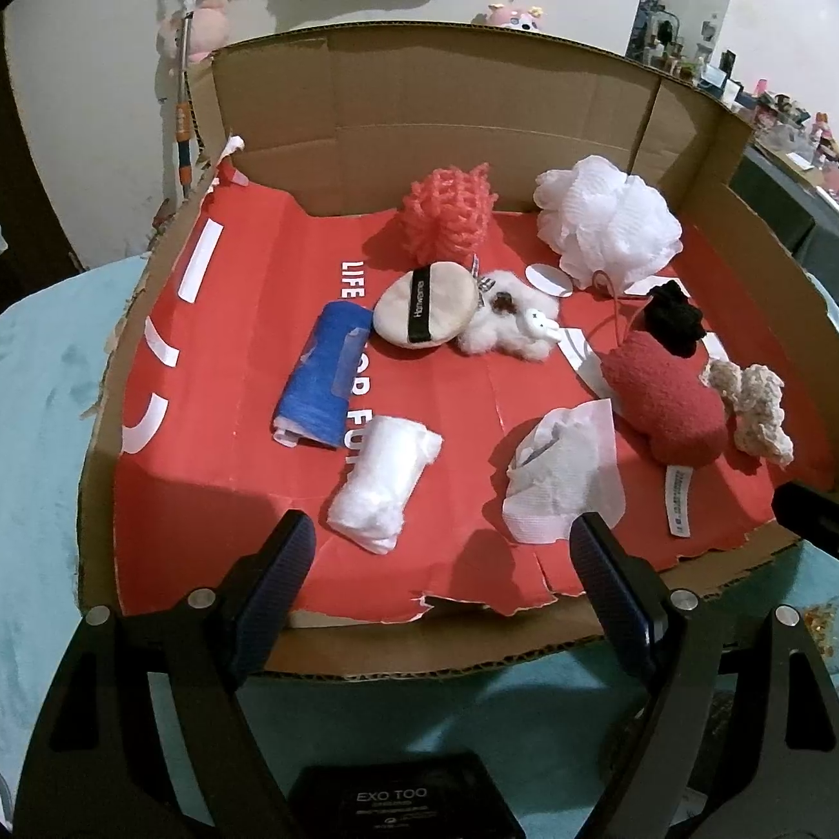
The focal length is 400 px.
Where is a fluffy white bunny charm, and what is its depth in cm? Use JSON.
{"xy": [511, 323], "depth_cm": 18.4}
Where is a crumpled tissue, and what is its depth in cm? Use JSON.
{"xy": [563, 468], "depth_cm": 14.8}
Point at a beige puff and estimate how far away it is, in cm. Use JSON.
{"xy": [426, 308], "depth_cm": 18.0}
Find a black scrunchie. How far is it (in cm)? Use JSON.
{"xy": [676, 317], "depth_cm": 19.3}
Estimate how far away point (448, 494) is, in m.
0.155
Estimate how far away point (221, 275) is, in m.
0.169
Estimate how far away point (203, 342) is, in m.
0.151
